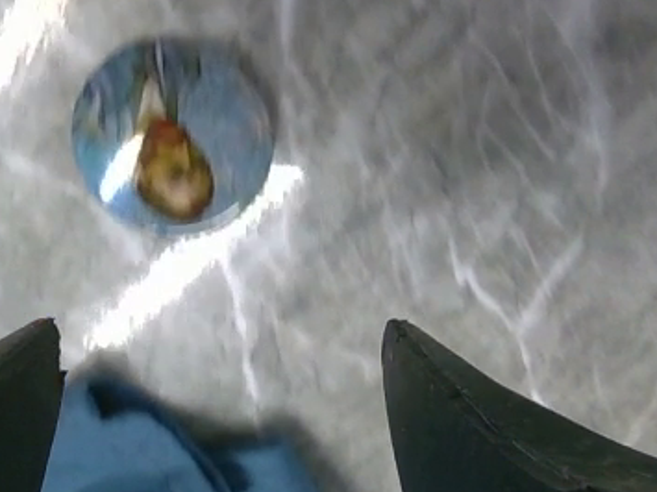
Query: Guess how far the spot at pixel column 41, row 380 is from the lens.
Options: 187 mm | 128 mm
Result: 128 mm
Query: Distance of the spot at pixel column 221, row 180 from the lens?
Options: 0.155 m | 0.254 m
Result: 0.155 m
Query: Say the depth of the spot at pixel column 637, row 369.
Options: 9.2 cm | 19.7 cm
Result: 19.7 cm
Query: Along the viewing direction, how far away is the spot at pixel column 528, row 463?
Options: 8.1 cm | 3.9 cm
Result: 8.1 cm
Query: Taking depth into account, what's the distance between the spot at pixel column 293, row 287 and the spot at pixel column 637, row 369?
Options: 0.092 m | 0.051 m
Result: 0.092 m
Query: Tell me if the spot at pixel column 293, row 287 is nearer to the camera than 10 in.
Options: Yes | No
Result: Yes
